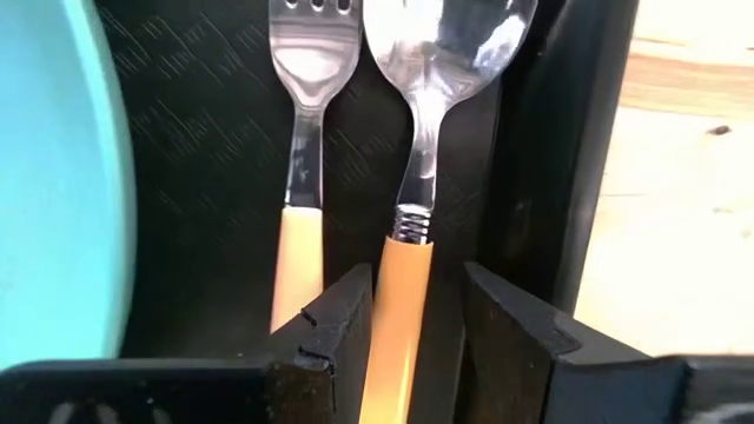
Gripper-frame vertical error to the fork at (298, 130)? [mm]
Answer:
up 41 millimeters
The fork at (298, 130) - right of the hand or not? Write 1 for yes and 0 for no.
Answer:
0
How far left/right, up/down and in/out from the fingertips is the spoon at (430, 106)? [mm]
Answer:
right 2 millimeters, up 47 millimeters, forward 7 millimeters
